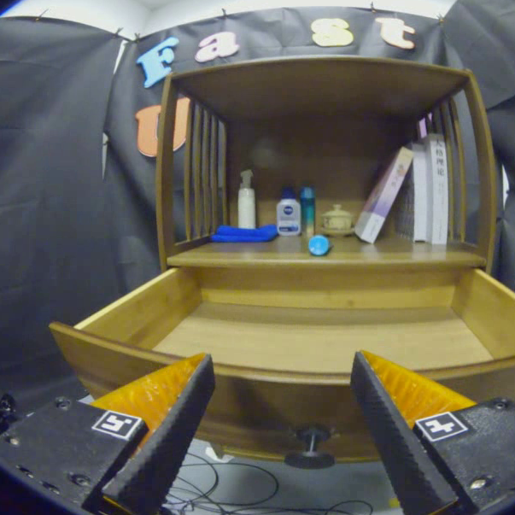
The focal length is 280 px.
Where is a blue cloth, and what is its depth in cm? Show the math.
Location: (231, 235)
Opposite edges: (213, 234), (277, 233)
Span in pixels = √((277 − 213)² + (234 − 233)²) = 64 px
Actual span ≈ 14.5 cm
Distance from the camera = focal length × actual span / span in pixels = 280 × 14.5 / 64 = 63.4 cm
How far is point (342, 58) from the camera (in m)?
0.332
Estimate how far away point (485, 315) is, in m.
0.314
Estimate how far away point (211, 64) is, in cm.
94.8
